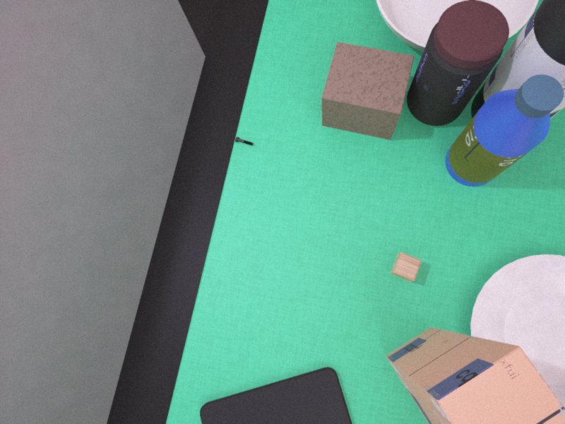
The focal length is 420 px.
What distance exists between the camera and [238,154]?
0.501m

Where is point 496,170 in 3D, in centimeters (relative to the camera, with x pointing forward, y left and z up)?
(40.8, -20.9, 4.0)

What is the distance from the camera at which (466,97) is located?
0.416 m

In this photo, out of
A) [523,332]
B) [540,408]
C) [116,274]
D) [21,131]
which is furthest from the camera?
[116,274]

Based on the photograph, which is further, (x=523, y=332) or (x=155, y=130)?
(x=155, y=130)

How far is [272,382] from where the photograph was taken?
0.441m

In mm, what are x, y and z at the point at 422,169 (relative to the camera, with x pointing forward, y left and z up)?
(474, -159, 49)

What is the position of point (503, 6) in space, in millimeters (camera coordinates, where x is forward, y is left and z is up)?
(492, -261, 242)

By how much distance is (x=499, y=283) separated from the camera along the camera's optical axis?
1.400 feet

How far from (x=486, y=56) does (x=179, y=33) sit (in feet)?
3.020

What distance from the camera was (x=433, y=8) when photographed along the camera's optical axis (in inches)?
20.15

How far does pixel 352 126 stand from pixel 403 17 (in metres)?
0.160

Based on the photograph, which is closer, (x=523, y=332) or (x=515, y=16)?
(x=523, y=332)

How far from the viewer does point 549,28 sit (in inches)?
12.49

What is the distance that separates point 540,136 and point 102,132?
763mm

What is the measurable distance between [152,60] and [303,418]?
0.858m

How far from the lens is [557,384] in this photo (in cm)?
40.9

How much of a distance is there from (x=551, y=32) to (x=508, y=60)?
6.8 centimetres

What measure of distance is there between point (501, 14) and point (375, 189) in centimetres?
20.3

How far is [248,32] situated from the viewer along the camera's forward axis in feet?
4.234

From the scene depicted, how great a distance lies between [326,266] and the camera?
46.1 cm

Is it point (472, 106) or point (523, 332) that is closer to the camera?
point (523, 332)

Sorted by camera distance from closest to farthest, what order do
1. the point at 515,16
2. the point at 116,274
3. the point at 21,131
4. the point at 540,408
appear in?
the point at 540,408, the point at 515,16, the point at 21,131, the point at 116,274
